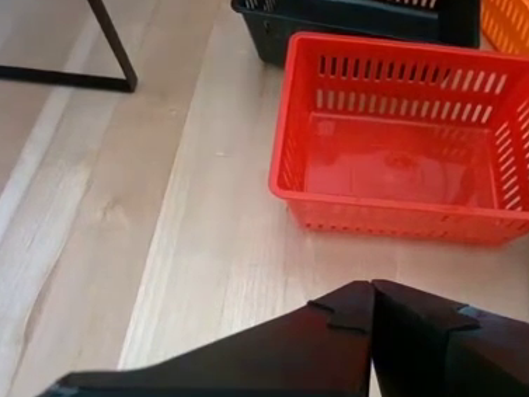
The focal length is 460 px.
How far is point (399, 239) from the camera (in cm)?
27.8
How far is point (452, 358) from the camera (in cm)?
6.0
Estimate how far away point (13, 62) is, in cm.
32.2
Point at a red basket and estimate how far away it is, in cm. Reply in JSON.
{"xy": [417, 145], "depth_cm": 31.1}
